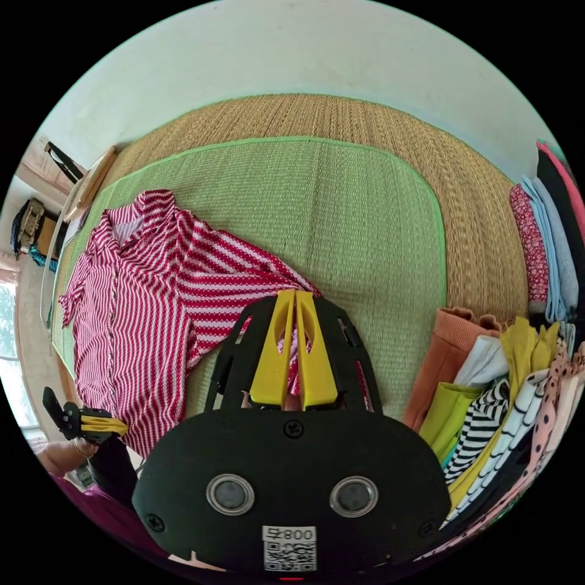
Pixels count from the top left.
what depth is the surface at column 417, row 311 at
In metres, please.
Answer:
0.188 m
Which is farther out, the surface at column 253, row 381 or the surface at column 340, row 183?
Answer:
The surface at column 340, row 183
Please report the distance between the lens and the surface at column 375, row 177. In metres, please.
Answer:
0.213 m
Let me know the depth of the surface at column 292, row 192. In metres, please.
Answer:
0.224 m
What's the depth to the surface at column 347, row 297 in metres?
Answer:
0.200 m
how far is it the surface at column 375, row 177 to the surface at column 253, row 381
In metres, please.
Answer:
0.302 m
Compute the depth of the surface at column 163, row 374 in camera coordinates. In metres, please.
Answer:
0.203 m
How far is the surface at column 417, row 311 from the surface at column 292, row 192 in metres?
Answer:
0.239 m
